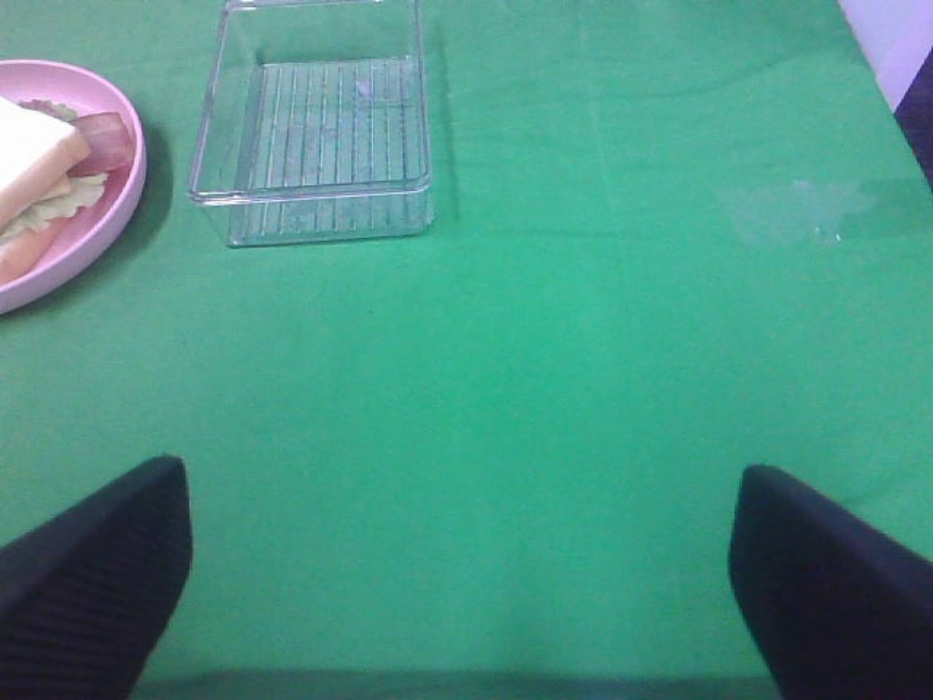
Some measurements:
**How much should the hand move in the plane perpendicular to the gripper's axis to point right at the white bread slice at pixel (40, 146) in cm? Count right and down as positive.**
-24.4, -1.5

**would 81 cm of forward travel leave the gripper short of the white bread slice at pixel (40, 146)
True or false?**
False

